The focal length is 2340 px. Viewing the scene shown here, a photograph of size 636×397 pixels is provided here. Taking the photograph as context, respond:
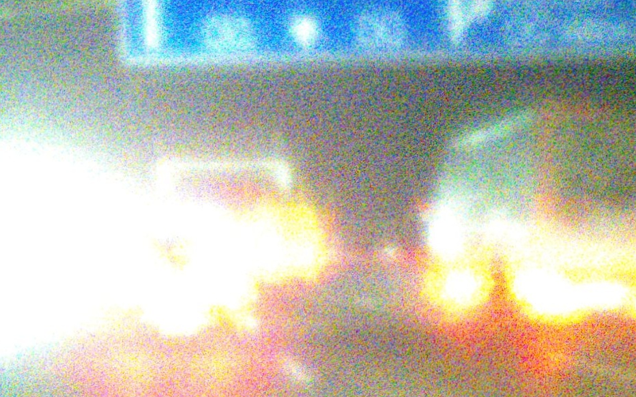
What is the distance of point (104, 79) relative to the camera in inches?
2274

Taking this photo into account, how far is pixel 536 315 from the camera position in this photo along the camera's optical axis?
39.3 metres

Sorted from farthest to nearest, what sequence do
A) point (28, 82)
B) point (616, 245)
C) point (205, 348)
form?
point (28, 82) > point (616, 245) > point (205, 348)

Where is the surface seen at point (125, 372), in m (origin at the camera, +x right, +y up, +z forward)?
(-2.60, -2.34, 31.55)

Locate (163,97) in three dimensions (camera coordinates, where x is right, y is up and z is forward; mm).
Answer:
(-3815, 2478, 57773)

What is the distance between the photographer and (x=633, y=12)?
192ft

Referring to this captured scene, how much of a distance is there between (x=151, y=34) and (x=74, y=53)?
77.1 inches

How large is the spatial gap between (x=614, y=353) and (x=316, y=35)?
2042 cm

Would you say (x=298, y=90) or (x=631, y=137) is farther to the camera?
(x=298, y=90)

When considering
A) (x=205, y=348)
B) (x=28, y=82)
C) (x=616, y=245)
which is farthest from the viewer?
(x=28, y=82)

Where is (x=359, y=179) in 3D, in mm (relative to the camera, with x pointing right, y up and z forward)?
(1021, 483, 58157)

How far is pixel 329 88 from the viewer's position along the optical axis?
57985 mm

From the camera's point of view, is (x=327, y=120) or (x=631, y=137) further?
(x=327, y=120)

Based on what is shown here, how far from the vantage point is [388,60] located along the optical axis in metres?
58.1

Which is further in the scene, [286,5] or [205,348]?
[286,5]

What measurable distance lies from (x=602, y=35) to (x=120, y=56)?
11928 millimetres

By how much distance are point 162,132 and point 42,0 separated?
441cm

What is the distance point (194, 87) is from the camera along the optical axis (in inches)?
2275

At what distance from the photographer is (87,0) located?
57.9 meters

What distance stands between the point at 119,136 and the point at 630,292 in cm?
2122

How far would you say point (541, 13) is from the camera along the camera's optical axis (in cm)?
5833

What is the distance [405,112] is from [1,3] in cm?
1037

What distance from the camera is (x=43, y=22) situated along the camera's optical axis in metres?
57.5
